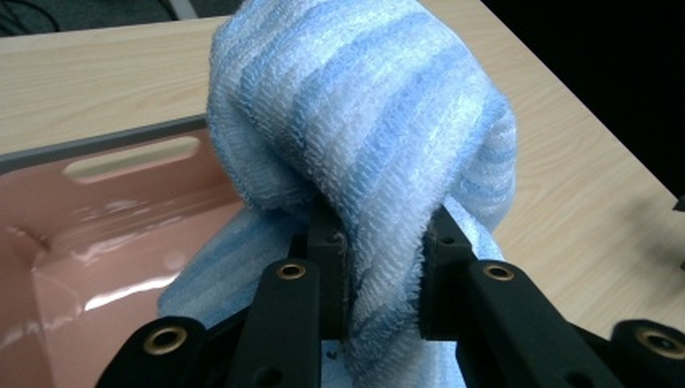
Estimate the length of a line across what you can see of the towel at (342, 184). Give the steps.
Physical size ≈ 10.9 cm
Endpoints: (222, 160), (501, 217)
Size in the image = √((501 - 222)² + (217 - 160)²) = 285 px
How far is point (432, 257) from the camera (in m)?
0.078
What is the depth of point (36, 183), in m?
0.218
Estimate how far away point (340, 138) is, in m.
0.084
